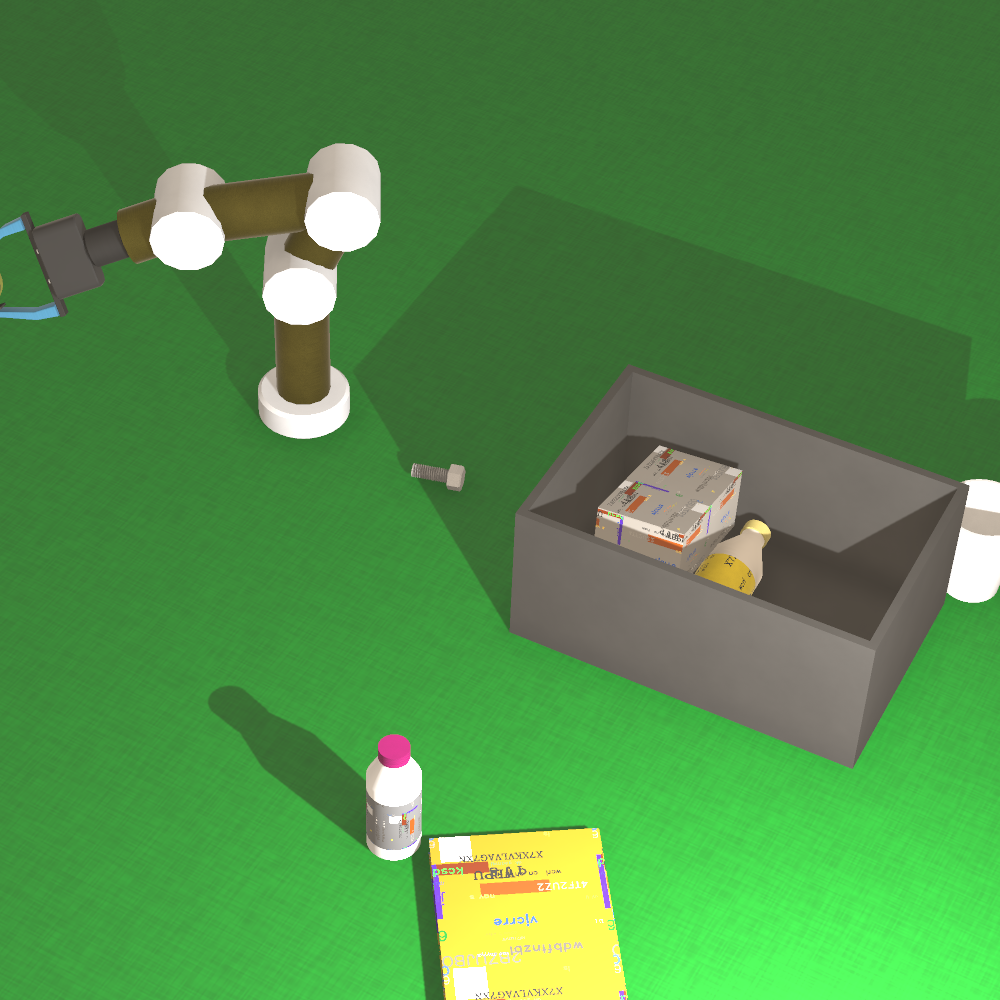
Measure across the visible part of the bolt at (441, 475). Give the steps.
Physical size ≈ 5.9 cm
Edge pixels: (411, 470), (463, 479)
Size in the image = √((463 − 411)² + (479 − 470)²) = 53 px
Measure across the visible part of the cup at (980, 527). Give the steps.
Physical size ≈ 12.9 cm
Edge pixels: (971, 602), (987, 480)
Size in the image = √((987 − 971)² + (602 − 480)²) = 123 px
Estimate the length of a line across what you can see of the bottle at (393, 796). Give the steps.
Physical size ≈ 5.1 cm
Edge pixels: (366, 796), (421, 796)
Size in the image = 421 − 366 = 55 px
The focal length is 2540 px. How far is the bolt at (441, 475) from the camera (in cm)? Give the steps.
Distance from the camera = focal length × physical size ÷ size in the image = 2540 × 5.9 ÷ 53 = 282.8 cm
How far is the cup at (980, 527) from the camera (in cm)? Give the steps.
Distance from the camera = focal length × physical size ÷ size in the image = 2540 × 12.9 ÷ 123 = 266.4 cm
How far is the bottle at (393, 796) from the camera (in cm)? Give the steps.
Distance from the camera = focal length × physical size ÷ size in the image = 2540 × 5.1 ÷ 55 = 235.5 cm
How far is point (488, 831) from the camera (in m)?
2.422
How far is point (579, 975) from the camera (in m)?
2.278
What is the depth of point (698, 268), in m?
3.063
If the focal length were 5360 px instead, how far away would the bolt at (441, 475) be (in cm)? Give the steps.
Distance from the camera = focal length × physical size ÷ size in the image = 5360 × 5.9 ÷ 53 = 596.7 cm
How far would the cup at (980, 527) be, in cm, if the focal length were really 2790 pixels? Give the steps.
Distance from the camera = focal length × physical size ÷ size in the image = 2790 × 12.9 ÷ 123 = 292.6 cm
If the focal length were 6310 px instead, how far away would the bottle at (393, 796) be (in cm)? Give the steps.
Distance from the camera = focal length × physical size ÷ size in the image = 6310 × 5.1 ÷ 55 = 585.1 cm
